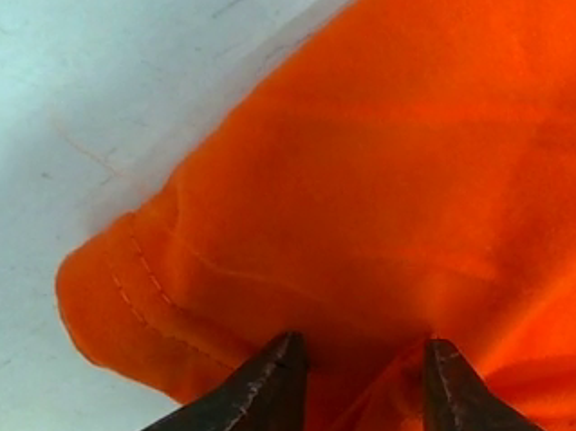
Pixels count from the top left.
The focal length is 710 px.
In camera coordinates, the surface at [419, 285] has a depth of 13.8 cm.
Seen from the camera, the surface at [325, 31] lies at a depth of 12.2 cm.
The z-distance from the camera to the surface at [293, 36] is 12.5 cm.
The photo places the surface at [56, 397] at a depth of 17.0 cm.
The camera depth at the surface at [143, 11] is 12.6 cm.
